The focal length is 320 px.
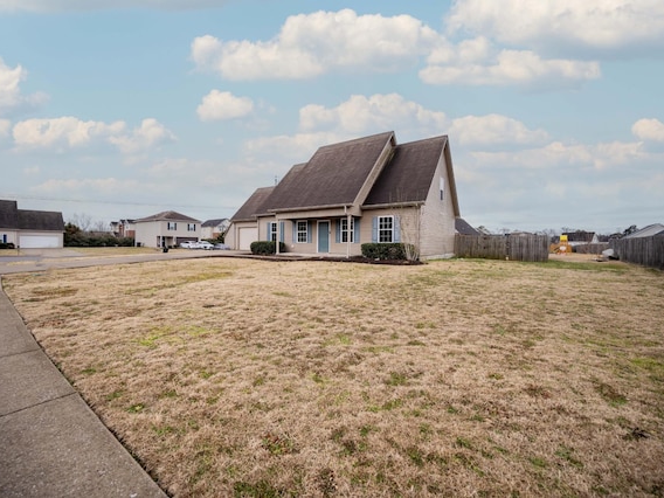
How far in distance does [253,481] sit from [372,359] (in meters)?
2.27

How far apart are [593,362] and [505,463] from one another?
2.81 meters

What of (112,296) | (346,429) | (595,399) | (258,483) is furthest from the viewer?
(112,296)

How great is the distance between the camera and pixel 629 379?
12.2 ft

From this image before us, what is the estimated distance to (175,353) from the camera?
4151 millimetres

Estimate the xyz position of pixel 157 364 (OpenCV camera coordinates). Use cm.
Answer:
(-211, 139, 380)

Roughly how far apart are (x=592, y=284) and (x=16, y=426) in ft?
45.4

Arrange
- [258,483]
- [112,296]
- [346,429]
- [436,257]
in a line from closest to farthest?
[258,483], [346,429], [112,296], [436,257]

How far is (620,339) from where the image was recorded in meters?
5.20

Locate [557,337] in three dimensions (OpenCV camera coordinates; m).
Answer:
(3.48, 1.37, 5.20)

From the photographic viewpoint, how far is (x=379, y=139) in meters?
21.8

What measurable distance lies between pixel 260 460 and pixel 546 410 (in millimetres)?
2539

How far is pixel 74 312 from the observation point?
20.6 feet

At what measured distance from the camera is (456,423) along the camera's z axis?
8.96 ft

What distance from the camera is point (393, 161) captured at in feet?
71.7

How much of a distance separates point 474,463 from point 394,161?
21071 mm

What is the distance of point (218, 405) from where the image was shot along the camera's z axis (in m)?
2.91

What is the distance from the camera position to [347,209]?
743 inches

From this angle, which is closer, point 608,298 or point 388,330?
point 388,330

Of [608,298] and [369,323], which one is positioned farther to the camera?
[608,298]

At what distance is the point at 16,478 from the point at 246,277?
922 cm

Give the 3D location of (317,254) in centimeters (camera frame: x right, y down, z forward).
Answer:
(-101, 34, 2135)

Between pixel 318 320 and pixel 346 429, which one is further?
pixel 318 320
